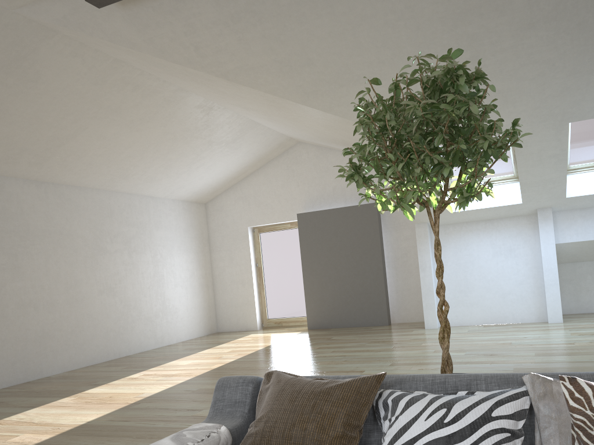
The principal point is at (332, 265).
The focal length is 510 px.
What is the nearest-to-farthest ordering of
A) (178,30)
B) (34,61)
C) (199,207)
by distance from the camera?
(178,30) < (34,61) < (199,207)

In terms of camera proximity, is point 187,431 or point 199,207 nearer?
point 187,431

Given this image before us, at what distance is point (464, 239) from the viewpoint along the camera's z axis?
325 inches

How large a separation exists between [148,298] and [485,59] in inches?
270

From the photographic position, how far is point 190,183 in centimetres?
972

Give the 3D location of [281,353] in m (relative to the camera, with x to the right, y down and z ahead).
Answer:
(-0.72, 1.25, 7.28)

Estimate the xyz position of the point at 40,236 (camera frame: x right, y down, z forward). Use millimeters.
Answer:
(-4134, -403, 7281)

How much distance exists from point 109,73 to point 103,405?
370 cm

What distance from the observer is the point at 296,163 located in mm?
10231

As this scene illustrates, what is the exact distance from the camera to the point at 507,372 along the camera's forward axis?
15.8 ft

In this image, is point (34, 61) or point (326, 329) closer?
point (34, 61)

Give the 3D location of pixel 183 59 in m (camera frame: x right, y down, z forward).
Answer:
(-1.47, -2.02, 5.07)

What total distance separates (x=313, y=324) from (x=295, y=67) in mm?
5672

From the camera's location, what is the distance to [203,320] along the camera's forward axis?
10606 millimetres

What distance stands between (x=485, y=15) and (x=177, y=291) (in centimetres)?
747

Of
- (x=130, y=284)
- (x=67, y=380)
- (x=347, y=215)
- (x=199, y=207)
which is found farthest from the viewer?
(x=199, y=207)

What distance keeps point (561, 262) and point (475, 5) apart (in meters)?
5.33

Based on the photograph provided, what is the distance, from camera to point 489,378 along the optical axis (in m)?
1.84

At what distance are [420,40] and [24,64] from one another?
3960 millimetres

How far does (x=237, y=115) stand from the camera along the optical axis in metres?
8.11

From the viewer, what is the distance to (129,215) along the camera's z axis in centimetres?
891

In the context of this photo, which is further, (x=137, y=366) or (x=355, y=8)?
(x=137, y=366)

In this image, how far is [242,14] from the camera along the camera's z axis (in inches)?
177
